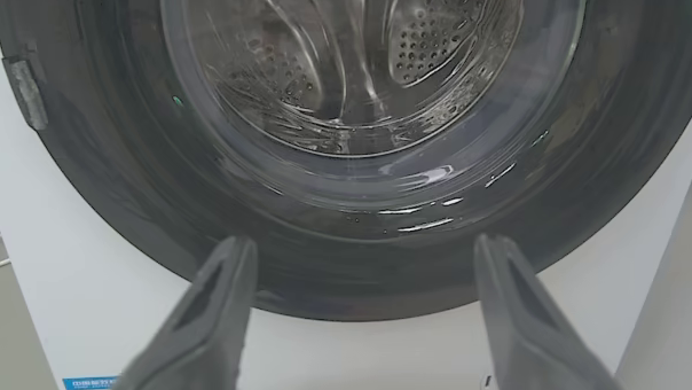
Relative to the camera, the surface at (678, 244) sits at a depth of 100.5 cm.
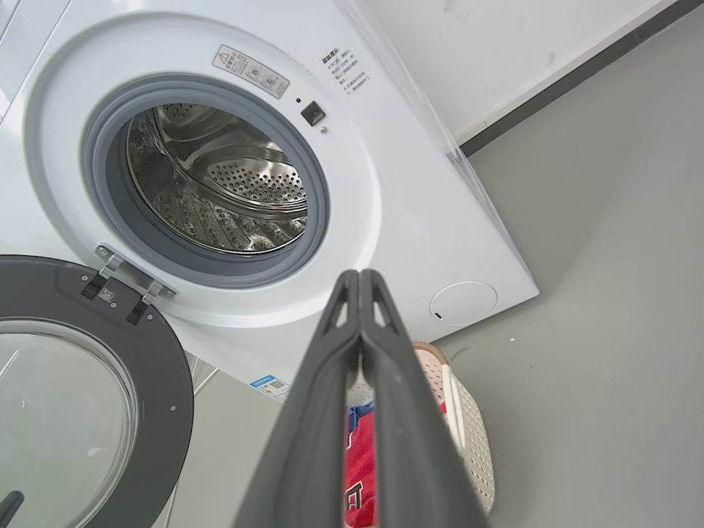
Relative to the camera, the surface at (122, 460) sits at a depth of 53.0 cm.
